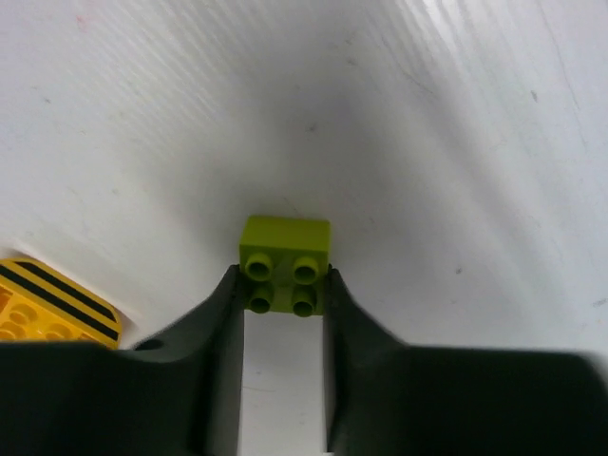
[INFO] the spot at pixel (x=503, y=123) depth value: 11.6 cm
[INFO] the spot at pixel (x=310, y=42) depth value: 10.8 cm
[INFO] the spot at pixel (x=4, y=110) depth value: 12.7 cm
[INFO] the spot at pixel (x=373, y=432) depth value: 6.5 cm
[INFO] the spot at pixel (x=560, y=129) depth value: 11.6 cm
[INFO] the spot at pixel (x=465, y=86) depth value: 11.1 cm
